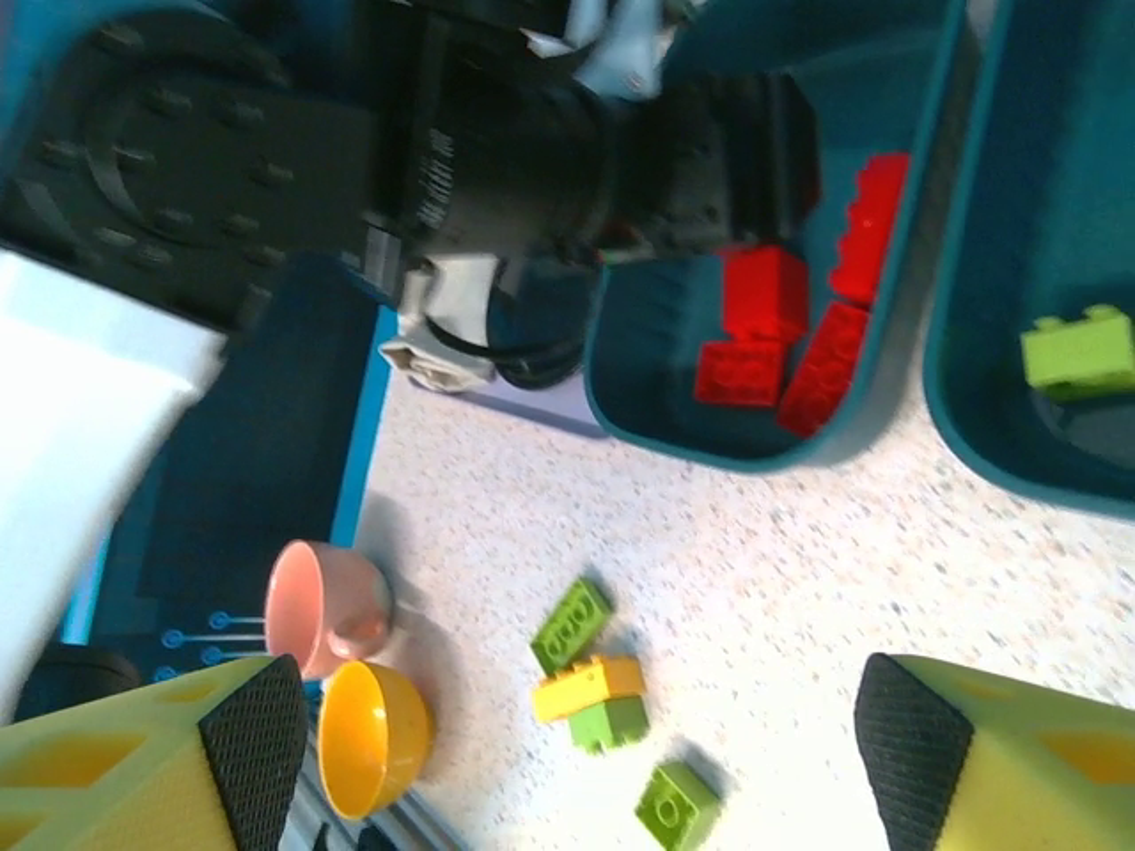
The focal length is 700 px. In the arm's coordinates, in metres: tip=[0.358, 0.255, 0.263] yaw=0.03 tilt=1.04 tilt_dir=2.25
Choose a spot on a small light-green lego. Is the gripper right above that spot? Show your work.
Small light-green lego: at (580, 616)
Spot straight below the gripper: (1060, 656)
Offset right in the image ≈ -0.250 m
Offset up in the image ≈ 0.025 m
Image right, in the arm's axes = (cos(yaw), sin(yaw)) = (cos(0.03), sin(0.03)) = (1.000, 0.030)
Image up, in the arm's axes = (-sin(yaw), cos(yaw)) = (-0.030, 1.000)
Move = offset right × image right + offset up × image up = -0.250 × (1.000, 0.030) + 0.025 × (-0.030, 1.000) = (-0.251, 0.018) m
New position = tip + move = (0.358, 0.255) + (-0.251, 0.018) = (0.107, 0.273) m
Distance to move = √((-0.251)² + 0.018²) = 0.252 m
Lined up (within 0.02 m)? 0.252 ≥ 0.02, so no
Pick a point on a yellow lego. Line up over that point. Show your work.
Yellow lego: at (605, 678)
Spot straight below the gripper: (1060, 656)
Offset right in the image ≈ -0.209 m
Offset up in the image ≈ -0.011 m
Image right, in the arm's axes = (cos(yaw), sin(yaw)) = (cos(0.03), sin(0.03)) = (1.000, 0.030)
Image up, in the arm's axes = (-sin(yaw), cos(yaw)) = (-0.030, 1.000)
Move = offset right × image right + offset up × image up = -0.209 × (1.000, 0.030) + (-0.011) × (-0.030, 1.000) = (-0.209, -0.017) m
New position = tip + move = (0.358, 0.255) + (-0.209, -0.017) = (0.149, 0.238) m
Distance to move = √((-0.209)² + (-0.017)²) = 0.210 m
Lined up to begin with (within 0.02 m)? 0.210 ≥ 0.02, so no
